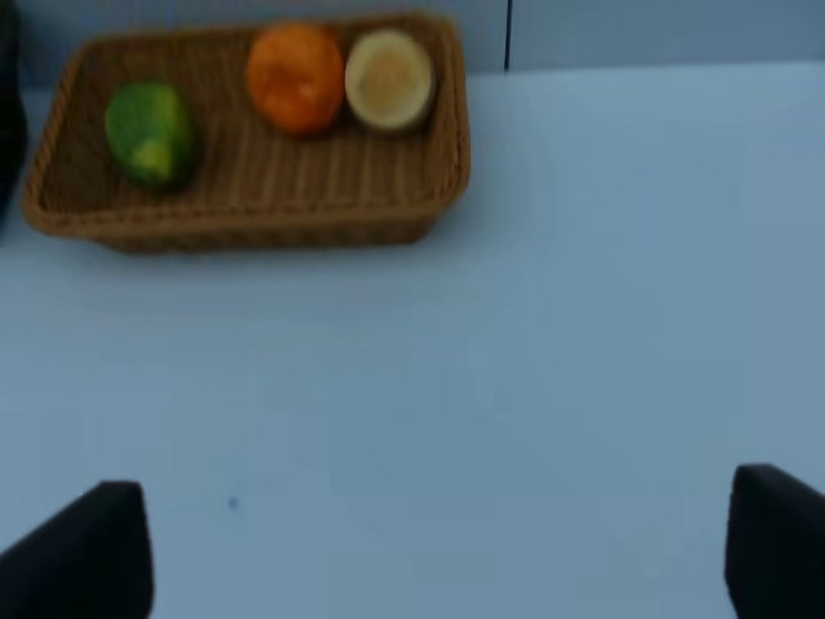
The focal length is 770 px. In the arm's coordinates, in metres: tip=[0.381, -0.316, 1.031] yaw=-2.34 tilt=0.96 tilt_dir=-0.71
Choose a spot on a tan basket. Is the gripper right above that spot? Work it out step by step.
Tan basket: pixel (244, 231)
Going straight down, the gripper lands: below the picture
Gap right in the picture ≈ -0.140 m
Gap up in the picture ≈ 0.293 m
Picture right, in the arm's axes = (cos(yaw), sin(yaw)) = (cos(-2.34), sin(-2.34)) = (-0.696, -0.718)
Picture up, in the arm's axes = (-sin(yaw), cos(yaw)) = (0.718, -0.696)
Move = gap right · picture right + gap up · picture up = -0.140 · (-0.696, -0.718) + 0.293 · (0.718, -0.696) = (0.308, -0.103) m
Goal = tip + move = (0.381, -0.316) + (0.308, -0.103) = (0.689, -0.419) m
Distance to move = √(0.308² + (-0.103)²) = 0.325 m
Lined up (within 0.02 m)? 0.325 ≥ 0.02, so no
